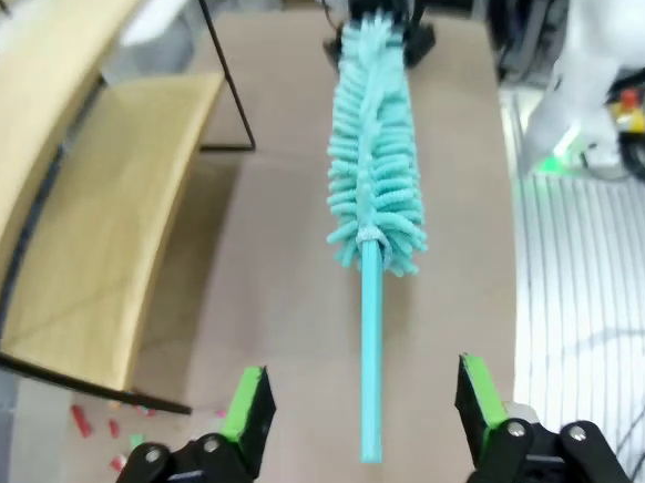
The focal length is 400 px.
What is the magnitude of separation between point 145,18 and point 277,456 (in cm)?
103.9

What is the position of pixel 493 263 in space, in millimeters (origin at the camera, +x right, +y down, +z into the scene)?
(227, 28, 501)

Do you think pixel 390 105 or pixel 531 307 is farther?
pixel 531 307

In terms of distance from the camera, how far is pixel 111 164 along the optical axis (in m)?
0.43

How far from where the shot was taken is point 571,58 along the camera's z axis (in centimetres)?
56.8

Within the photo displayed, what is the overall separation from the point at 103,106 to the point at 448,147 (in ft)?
1.68

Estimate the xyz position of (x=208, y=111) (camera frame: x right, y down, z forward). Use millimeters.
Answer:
(-136, -155, 451)

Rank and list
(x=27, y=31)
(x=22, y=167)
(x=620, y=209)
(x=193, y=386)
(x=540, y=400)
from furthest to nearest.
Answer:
(x=620, y=209)
(x=540, y=400)
(x=193, y=386)
(x=27, y=31)
(x=22, y=167)

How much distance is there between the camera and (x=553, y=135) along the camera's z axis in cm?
69.6

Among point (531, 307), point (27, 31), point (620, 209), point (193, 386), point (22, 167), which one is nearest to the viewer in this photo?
point (22, 167)

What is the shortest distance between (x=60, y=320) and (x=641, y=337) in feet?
2.88

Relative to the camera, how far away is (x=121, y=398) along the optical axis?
31.0 cm

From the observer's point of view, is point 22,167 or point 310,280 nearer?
point 22,167

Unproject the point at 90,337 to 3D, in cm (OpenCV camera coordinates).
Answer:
(-22.9, 9.1, 34.2)

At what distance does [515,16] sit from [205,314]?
222.5cm

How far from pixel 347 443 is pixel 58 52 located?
1.609 feet

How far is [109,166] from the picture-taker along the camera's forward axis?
17.09 inches

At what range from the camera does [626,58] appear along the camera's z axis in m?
0.44

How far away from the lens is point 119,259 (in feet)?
1.23

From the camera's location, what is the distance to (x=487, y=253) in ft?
1.67

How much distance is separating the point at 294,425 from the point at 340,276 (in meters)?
0.20

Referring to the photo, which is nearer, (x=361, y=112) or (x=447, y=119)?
(x=361, y=112)

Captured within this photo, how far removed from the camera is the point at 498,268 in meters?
0.50
